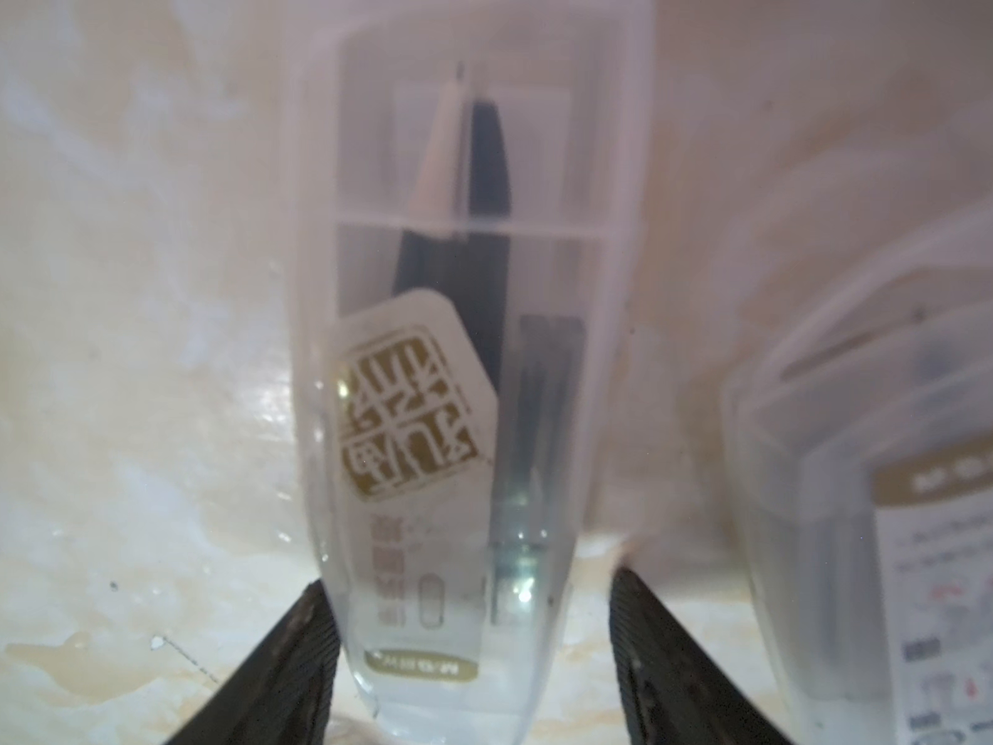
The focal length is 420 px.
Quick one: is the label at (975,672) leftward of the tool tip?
nope
